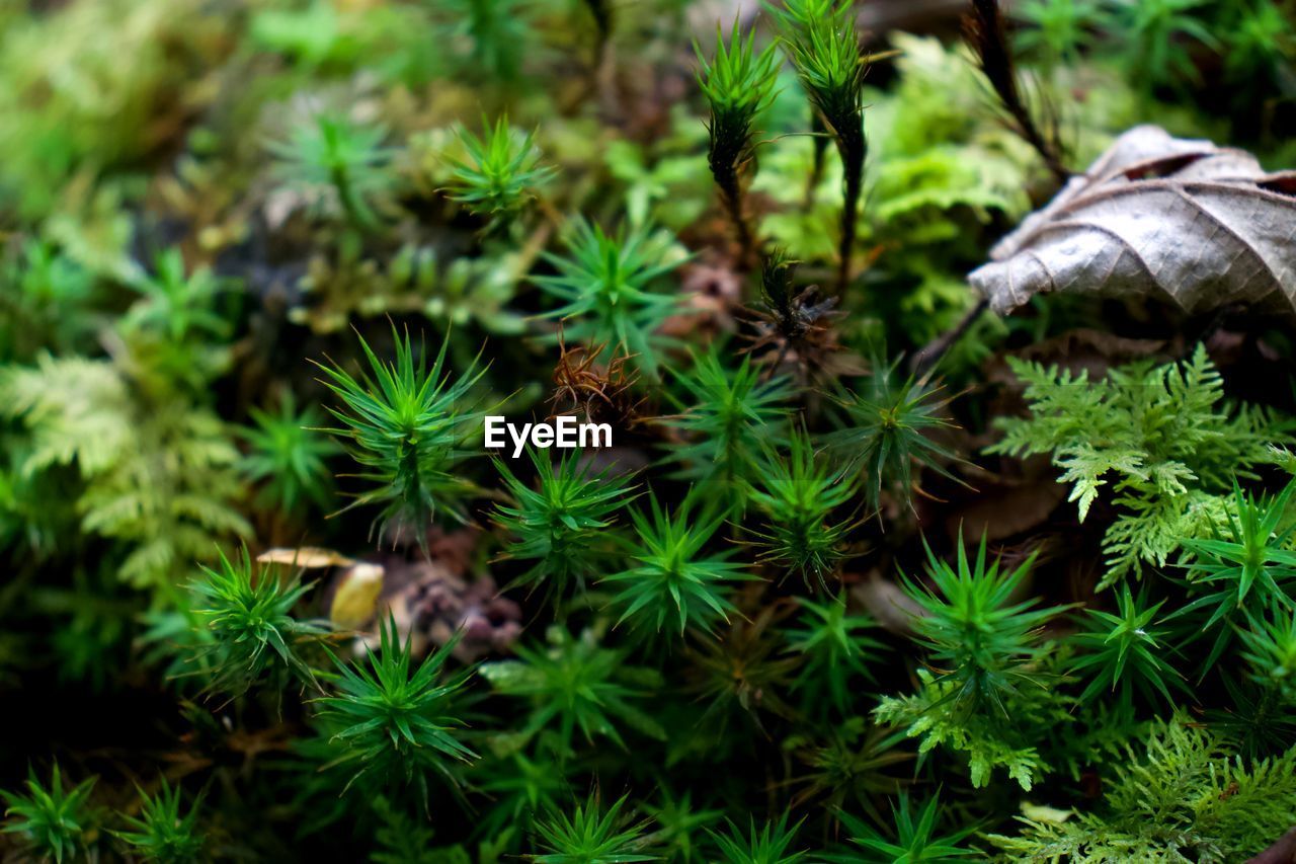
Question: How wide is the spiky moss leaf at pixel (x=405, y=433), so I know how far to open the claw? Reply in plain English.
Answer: That'd be about 17 millimeters.

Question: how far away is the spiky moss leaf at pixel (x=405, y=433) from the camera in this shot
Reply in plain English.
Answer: Roughly 151 millimeters from the viewpoint.

